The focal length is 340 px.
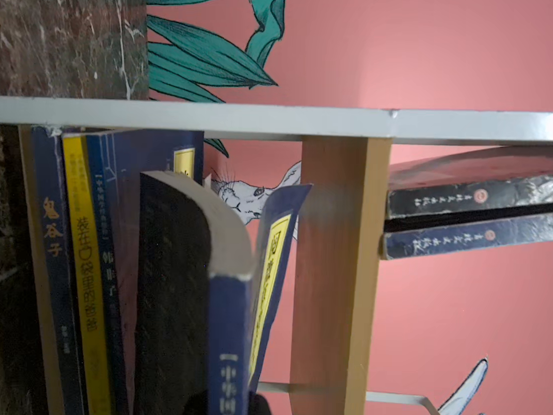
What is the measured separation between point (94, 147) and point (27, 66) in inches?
3.81

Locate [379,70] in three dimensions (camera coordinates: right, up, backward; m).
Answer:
(0.138, 0.178, -0.508)

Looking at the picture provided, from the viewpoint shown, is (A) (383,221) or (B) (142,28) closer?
(A) (383,221)

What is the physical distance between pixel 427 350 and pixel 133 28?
627mm

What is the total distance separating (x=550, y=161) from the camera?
0.687ft

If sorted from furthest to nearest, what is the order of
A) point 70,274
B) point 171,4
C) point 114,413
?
1. point 171,4
2. point 114,413
3. point 70,274

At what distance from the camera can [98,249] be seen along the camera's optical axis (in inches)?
6.37

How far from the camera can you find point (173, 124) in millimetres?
157

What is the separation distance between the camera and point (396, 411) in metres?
0.61

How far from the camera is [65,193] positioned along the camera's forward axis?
15.4 centimetres

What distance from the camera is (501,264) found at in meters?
0.59

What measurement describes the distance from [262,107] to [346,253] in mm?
92

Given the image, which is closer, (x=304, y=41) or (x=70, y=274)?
(x=70, y=274)

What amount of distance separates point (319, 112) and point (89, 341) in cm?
16.3

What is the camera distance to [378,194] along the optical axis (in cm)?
17.6

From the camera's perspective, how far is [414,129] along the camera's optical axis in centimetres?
16.8

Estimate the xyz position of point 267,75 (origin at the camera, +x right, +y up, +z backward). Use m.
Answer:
(-0.018, 0.174, -0.486)

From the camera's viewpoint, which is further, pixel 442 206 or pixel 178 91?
pixel 178 91

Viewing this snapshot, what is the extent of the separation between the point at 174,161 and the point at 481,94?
47.9cm

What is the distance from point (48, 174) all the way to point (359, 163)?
156mm

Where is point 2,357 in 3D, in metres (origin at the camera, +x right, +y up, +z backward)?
(-0.160, -0.082, -0.170)

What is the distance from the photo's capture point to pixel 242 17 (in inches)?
18.40

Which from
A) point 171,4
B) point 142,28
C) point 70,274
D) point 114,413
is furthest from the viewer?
point 171,4
